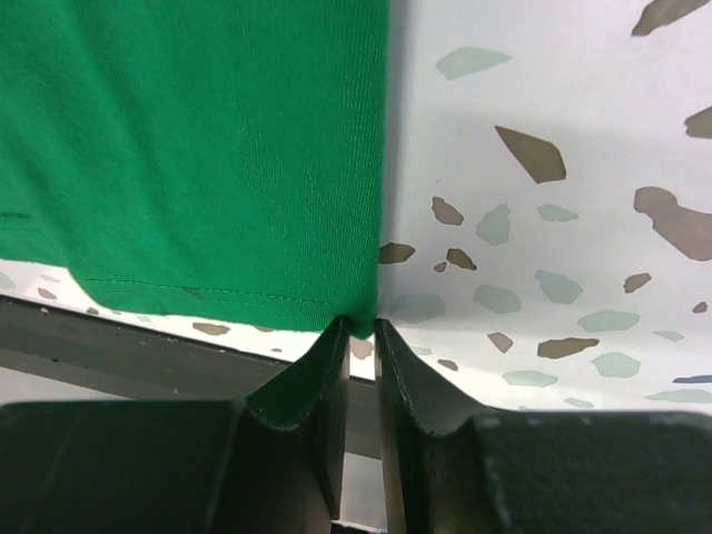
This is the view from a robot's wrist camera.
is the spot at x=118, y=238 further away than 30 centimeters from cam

No.

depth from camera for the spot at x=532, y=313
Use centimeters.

About 13.1 centimeters.

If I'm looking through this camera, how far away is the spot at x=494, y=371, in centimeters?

About 16.6 centimeters.

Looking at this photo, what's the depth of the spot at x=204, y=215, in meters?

About 0.115 meters.

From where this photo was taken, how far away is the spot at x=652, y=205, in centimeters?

About 9.1 centimeters.

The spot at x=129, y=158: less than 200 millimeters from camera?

Yes.

